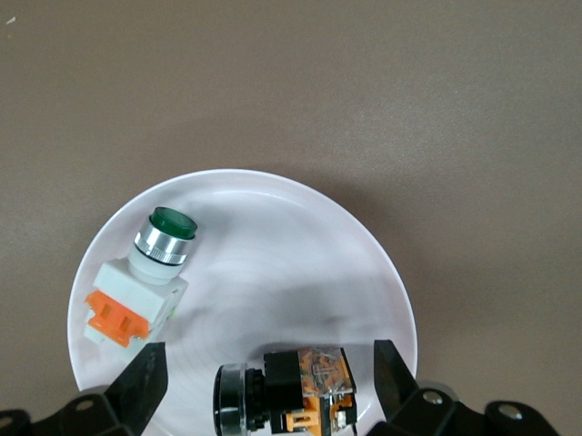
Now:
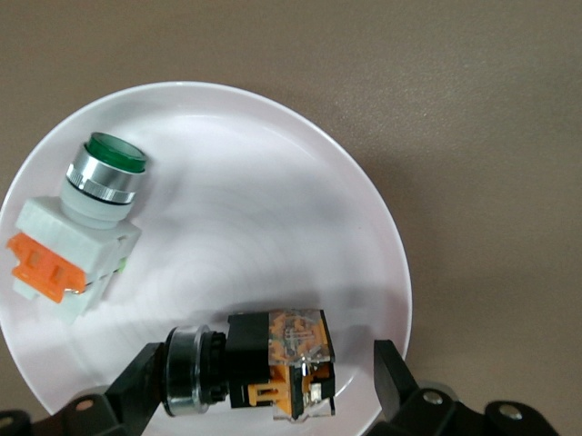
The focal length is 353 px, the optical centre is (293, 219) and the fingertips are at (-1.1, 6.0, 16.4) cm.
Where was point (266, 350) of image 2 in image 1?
[299, 384]
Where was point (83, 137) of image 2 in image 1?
[147, 210]
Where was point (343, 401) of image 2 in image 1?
[362, 426]
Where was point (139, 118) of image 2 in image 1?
[190, 193]
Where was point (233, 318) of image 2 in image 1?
[268, 356]
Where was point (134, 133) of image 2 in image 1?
[185, 203]
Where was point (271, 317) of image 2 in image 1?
[300, 355]
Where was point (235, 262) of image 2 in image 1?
[266, 306]
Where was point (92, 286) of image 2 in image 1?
[152, 332]
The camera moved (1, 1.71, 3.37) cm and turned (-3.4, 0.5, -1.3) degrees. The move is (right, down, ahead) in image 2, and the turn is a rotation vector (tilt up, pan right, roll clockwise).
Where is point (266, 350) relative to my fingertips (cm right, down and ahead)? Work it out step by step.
Match in image 1: (299, 384)
Lens distortion: small
With the camera's turn undone = (299, 384) rotated by (3.4, -0.5, 1.3) degrees = (292, 359)
Shift in x = 292 - 266 = 26 px
Pixels from centre = 292 - 293 = -1 px
Depth = (focal length * move right - pixels from centre * move ahead) / shift = (353 * 1 - (-1) * 3.37) / 26 = (353 - (-3.37)) / 26 = 356.37 / 26 = 13.7 cm
Right of the camera = (x - centre x) * depth / focal length = (266 - 293) * 13.7 / 353 = -1.0 cm
Down from the camera = (y - centre y) * depth / focal length = (350 - 219) * 13.7 / 353 = 5.1 cm
From the fingertips = (right, down, depth) - fingertips = (-1.0, 5.1, 13.7) - (-1.1, 6.0, 16.4) = (0.1, -0.9, -2.7) cm
Would the fingertips close on that exact spot? maybe
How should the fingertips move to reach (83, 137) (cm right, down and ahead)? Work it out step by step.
Match in image 1: (147, 210)
Lens distortion: small
With the camera's turn undone = (147, 210) rotated by (3.4, -0.5, 1.3) degrees = (143, 186)
Shift in x = 143 - 83 = 60 px
Pixels from centre = 143 - 293 = -150 px
Depth = (focal length * move right - pixels from centre * move ahead) / shift = (353 * 1 - (-150) * 3.37) / 60 = (353 - (-505.5)) / 60 = 858.5 / 60 = 14.3 cm
Right of the camera = (x - centre x) * depth / focal length = (83 - 293) * 14.3 / 353 = -8.5 cm
Down from the camera = (y - centre y) * depth / focal length = (137 - 219) * 14.3 / 353 = -3.3 cm
From the fingertips = (right, down, depth) - fingertips = (-8.5, -3.3, 14.3) - (-1.1, 6.0, 16.4) = (-7.4, -9.3, -2.1) cm
Would the fingertips close on that exact spot? no
